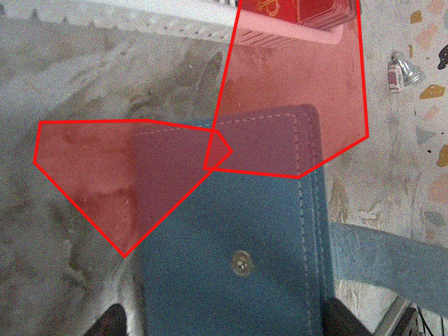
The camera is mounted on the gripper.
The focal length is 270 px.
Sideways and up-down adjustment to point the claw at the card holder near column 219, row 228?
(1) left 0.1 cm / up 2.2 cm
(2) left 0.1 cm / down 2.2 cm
1
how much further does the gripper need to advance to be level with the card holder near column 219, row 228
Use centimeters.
1.9 cm
